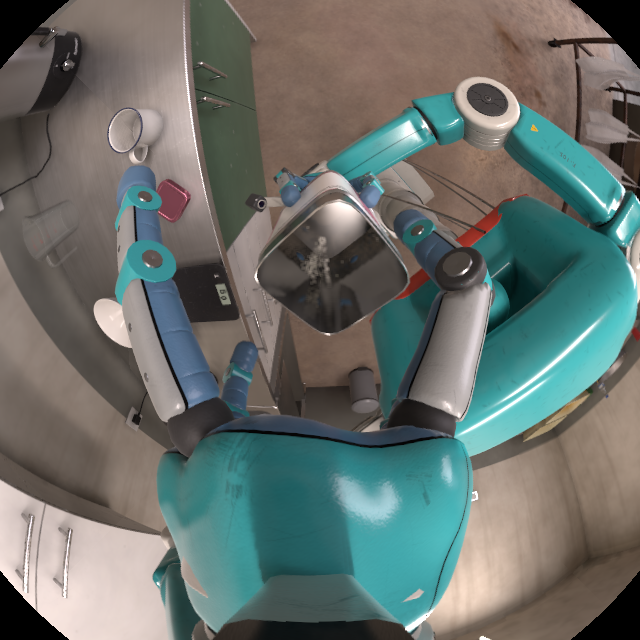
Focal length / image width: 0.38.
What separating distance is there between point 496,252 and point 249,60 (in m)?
1.20

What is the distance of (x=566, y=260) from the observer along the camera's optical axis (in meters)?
0.19

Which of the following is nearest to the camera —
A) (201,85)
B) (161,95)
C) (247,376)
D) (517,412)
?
(247,376)

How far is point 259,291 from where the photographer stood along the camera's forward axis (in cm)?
96.0

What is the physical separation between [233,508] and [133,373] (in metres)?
1.16

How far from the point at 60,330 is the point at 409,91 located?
5.931 ft

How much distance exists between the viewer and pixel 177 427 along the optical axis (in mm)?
40

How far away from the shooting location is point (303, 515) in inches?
0.95

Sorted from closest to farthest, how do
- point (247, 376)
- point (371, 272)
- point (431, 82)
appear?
point (247, 376), point (371, 272), point (431, 82)

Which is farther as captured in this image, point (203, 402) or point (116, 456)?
point (116, 456)

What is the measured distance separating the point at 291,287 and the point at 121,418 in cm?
104.6

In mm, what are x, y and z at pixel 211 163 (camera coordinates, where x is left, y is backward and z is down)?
(272, -485, -392)

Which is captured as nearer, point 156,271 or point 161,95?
point 156,271

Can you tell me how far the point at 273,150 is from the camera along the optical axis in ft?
3.47

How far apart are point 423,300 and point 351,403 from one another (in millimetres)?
1863

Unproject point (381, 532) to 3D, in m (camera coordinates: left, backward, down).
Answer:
(-0.009, -0.025, 0.030)

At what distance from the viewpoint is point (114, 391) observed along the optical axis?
702 millimetres

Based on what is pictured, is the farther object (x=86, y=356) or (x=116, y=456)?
(x=116, y=456)

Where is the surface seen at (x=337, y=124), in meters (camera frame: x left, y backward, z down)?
(-0.089, -0.969, -0.996)

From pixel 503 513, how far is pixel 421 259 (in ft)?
8.49

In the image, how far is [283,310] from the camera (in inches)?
57.90

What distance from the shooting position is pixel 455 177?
3.665 ft

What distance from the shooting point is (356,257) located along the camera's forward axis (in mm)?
212
